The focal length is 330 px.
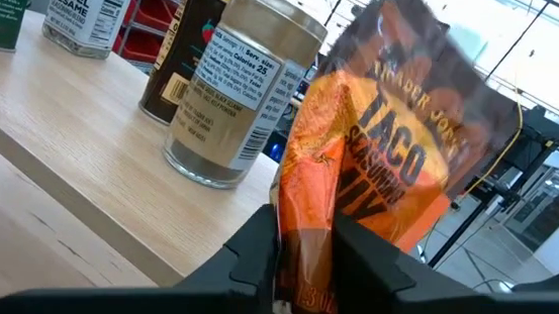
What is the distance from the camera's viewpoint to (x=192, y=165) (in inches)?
7.42

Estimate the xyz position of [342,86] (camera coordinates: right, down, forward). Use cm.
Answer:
(1.8, -2.1, 9.6)

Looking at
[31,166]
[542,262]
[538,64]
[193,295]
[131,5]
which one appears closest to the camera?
[193,295]

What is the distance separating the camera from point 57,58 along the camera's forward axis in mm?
248

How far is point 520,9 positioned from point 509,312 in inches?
168.98

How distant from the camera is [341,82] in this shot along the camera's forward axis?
0.10 m

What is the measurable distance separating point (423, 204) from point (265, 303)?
5.7 cm

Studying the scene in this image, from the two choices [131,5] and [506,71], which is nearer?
[131,5]

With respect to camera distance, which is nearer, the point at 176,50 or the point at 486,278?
the point at 176,50

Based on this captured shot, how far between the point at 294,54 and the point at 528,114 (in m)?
2.51

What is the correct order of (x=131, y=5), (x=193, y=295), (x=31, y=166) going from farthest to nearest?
(x=131, y=5) > (x=31, y=166) > (x=193, y=295)

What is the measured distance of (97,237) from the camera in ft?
1.01

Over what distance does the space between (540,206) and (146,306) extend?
5.16m

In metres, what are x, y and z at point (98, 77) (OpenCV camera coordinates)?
(-0.147, -0.065, 0.261)

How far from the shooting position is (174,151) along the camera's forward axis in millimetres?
192

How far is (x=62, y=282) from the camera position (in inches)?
9.86

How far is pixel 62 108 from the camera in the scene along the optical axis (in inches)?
7.24

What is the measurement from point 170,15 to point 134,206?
131.69 inches

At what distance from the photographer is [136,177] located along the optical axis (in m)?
0.16

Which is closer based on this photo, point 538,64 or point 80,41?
point 80,41

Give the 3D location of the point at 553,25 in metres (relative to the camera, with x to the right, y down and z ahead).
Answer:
(2.614, -1.254, 3.194)

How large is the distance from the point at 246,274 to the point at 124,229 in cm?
8.5

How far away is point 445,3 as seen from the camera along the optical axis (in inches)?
139.06
